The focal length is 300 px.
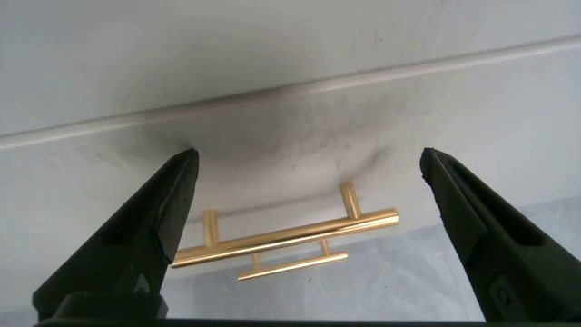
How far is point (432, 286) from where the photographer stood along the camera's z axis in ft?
1.80

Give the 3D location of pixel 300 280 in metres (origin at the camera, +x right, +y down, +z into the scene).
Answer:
(0.025, 0.228, 0.568)

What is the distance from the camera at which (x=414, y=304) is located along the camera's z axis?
538 millimetres

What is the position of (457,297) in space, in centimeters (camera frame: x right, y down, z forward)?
(31.2, 25.0, 53.8)

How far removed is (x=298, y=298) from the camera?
55.6cm

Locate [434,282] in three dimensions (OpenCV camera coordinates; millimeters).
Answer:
(276, 226, 551)

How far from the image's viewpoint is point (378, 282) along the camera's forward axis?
55.8 cm

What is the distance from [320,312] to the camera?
545 mm

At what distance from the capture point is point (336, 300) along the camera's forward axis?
1.806 ft

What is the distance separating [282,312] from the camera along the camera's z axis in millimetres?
546

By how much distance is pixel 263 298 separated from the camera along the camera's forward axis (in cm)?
55.8

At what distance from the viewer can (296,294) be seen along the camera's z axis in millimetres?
559
